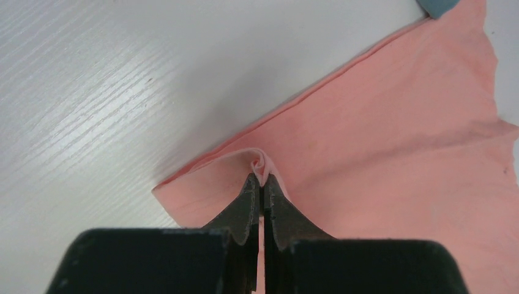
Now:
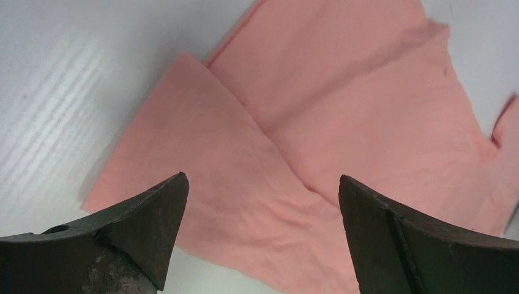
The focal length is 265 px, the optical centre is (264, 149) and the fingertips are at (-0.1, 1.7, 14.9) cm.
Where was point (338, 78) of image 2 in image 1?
[404, 145]
